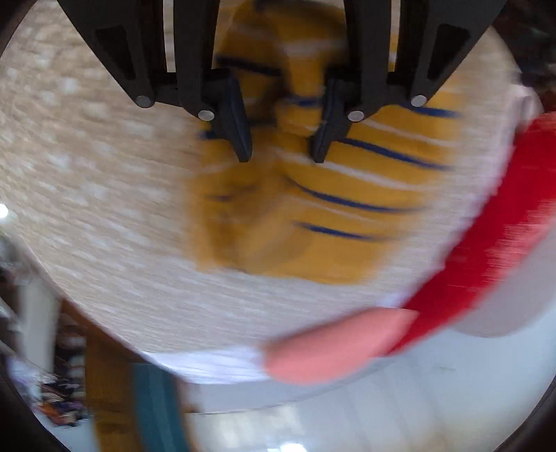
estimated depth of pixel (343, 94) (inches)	2.7
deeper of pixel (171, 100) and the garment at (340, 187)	garment at (340, 187)
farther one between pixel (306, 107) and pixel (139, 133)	pixel (139, 133)
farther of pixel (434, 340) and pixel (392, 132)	pixel (434, 340)
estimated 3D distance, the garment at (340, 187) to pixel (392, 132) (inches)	1.8
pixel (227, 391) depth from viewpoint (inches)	52.7
